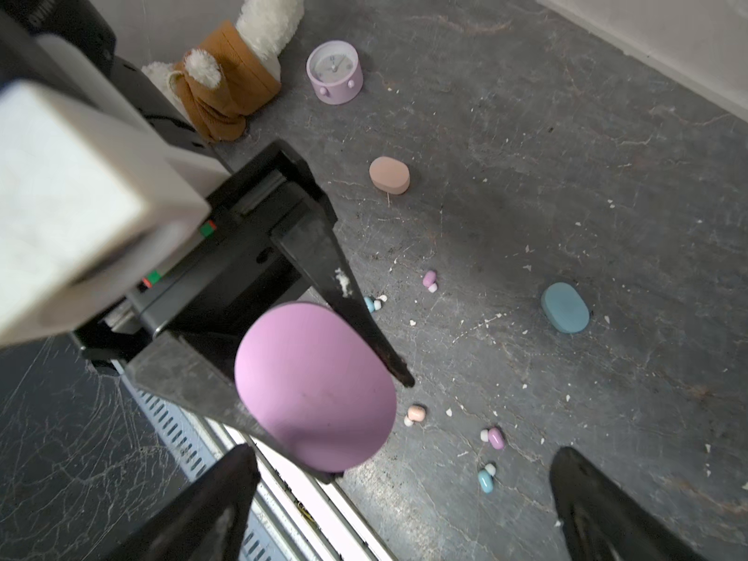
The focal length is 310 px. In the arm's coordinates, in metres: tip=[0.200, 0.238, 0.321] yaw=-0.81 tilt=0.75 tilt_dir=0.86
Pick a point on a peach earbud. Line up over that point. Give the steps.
Peach earbud: at (415, 414)
Going straight down, the gripper lands at: (425, 397)
Error right in the picture ≈ -0.011 m
Error up in the picture ≈ -0.017 m
Picture right, in the arm's axes = (cos(yaw), sin(yaw)) = (cos(-0.81), sin(-0.81)) = (0.689, -0.724)
Picture up, in the arm's axes = (-sin(yaw), cos(yaw)) = (0.724, 0.689)
Move = error right × picture right + error up × picture up = -0.011 × (0.689, -0.724) + (-0.017) × (0.724, 0.689) = (-0.020, -0.004) m
Target = tip + move = (0.200, 0.238) + (-0.020, -0.004) = (0.180, 0.234) m
Length of the move = √((-0.020)² + (-0.004)²) = 0.02040 m
Lined up before moving (within 0.02 m)? 0.02040 ≥ 0.02, so no
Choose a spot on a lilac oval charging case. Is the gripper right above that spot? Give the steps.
Lilac oval charging case: at (316, 388)
Going straight down, the gripper lands at: (425, 397)
Error right in the picture ≈ -0.028 m
Error up in the picture ≈ 0.020 m
Picture right, in the arm's axes = (cos(yaw), sin(yaw)) = (cos(-0.81), sin(-0.81)) = (0.689, -0.724)
Picture up, in the arm's axes = (-sin(yaw), cos(yaw)) = (0.724, 0.689)
Move = error right × picture right + error up × picture up = -0.028 × (0.689, -0.724) + 0.020 × (0.724, 0.689) = (-0.005, 0.034) m
Target = tip + move = (0.200, 0.238) + (-0.005, 0.034) = (0.195, 0.272) m
Length of the move = √((-0.005)² + 0.034²) = 0.034 m
Lined up (within 0.02 m)? 0.034 ≥ 0.02, so no
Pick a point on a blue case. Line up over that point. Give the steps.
Blue case: at (564, 307)
Going straight down, the gripper lands at: (425, 397)
Error right in the picture ≈ 0.170 m
Error up in the picture ≈ 0.098 m
Picture right, in the arm's axes = (cos(yaw), sin(yaw)) = (cos(-0.81), sin(-0.81)) = (0.689, -0.724)
Picture up, in the arm's axes = (-sin(yaw), cos(yaw)) = (0.724, 0.689)
Move = error right × picture right + error up × picture up = 0.170 × (0.689, -0.724) + 0.098 × (0.724, 0.689) = (0.188, -0.056) m
Target = tip + move = (0.200, 0.238) + (0.188, -0.056) = (0.388, 0.182) m
Length of the move = √(0.188² + (-0.056)²) = 0.196 m
Lined up before moving (within 0.02 m)? 0.196 ≥ 0.02, so no
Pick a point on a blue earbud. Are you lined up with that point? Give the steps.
Blue earbud: at (485, 478)
Going straight down, the gripper lands at: (425, 397)
Error right in the picture ≈ 0.068 m
Error up in the picture ≈ -0.080 m
Picture right, in the arm's axes = (cos(yaw), sin(yaw)) = (cos(-0.81), sin(-0.81)) = (0.689, -0.724)
Picture up, in the arm's axes = (-sin(yaw), cos(yaw)) = (0.724, 0.689)
Move = error right × picture right + error up × picture up = 0.068 × (0.689, -0.724) + (-0.080) × (0.724, 0.689) = (-0.011, -0.104) m
Target = tip + move = (0.200, 0.238) + (-0.011, -0.104) = (0.189, 0.134) m
Length of the move = √((-0.011)² + (-0.104)²) = 0.105 m
Lined up (within 0.02 m)? 0.105 ≥ 0.02, so no
